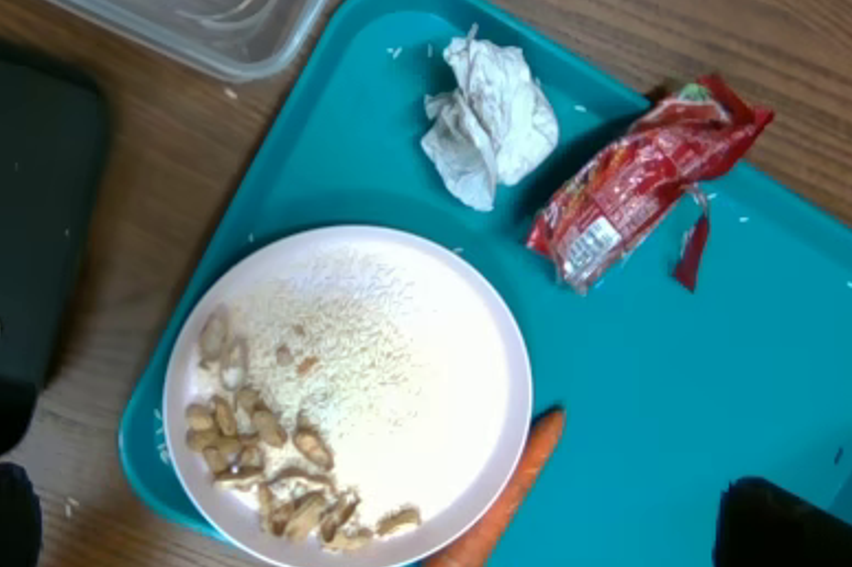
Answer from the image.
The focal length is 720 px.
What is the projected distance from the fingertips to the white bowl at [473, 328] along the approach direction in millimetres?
244mm
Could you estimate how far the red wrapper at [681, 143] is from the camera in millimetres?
348mm
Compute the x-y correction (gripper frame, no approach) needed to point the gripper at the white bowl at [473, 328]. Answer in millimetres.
right 48mm, down 126mm
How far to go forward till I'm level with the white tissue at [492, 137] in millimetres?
245mm
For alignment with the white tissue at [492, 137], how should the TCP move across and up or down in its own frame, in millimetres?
right 52mm, down 24mm
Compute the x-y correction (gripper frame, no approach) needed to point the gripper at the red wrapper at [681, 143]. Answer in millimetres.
right 148mm, down 33mm
